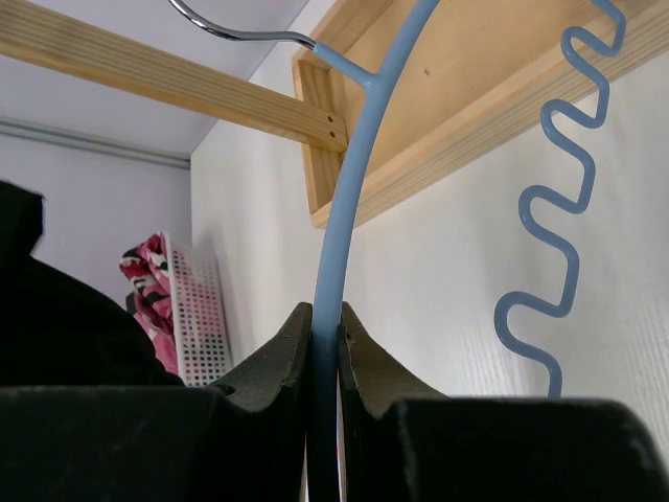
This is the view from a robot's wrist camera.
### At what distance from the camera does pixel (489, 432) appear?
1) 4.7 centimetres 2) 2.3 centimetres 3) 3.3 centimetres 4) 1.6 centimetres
3

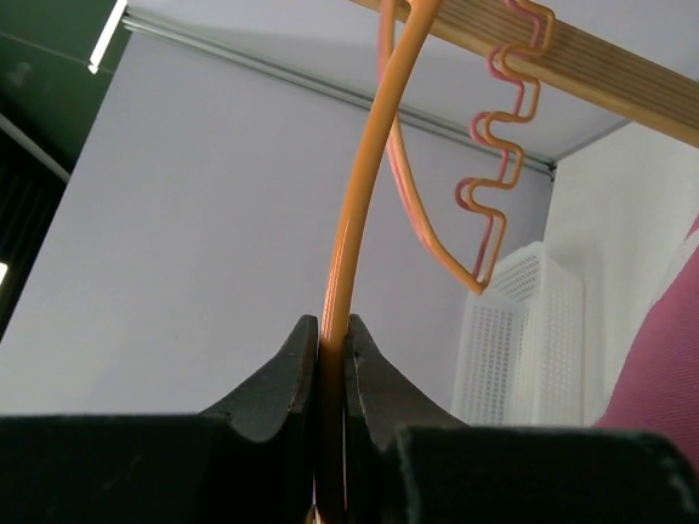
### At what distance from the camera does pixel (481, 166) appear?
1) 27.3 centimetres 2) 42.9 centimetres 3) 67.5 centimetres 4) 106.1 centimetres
4

